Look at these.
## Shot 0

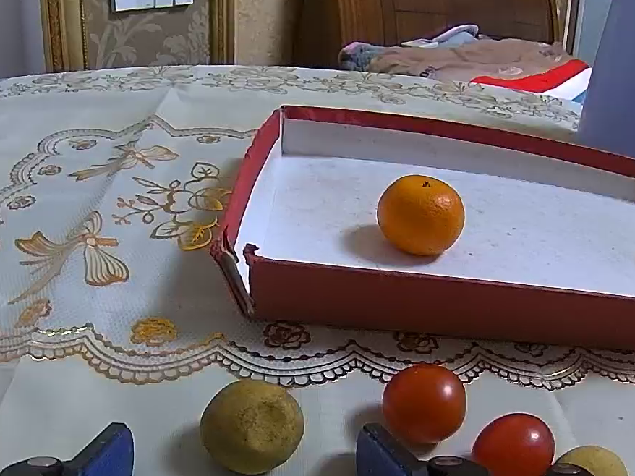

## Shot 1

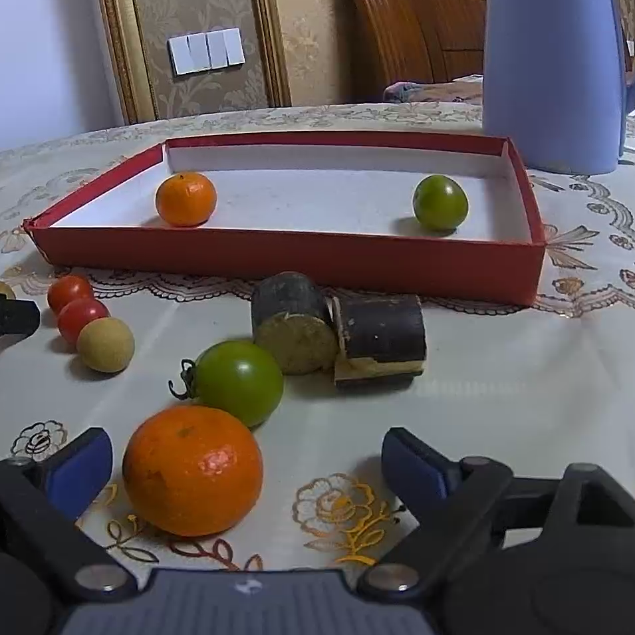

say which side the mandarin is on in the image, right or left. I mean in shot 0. Right
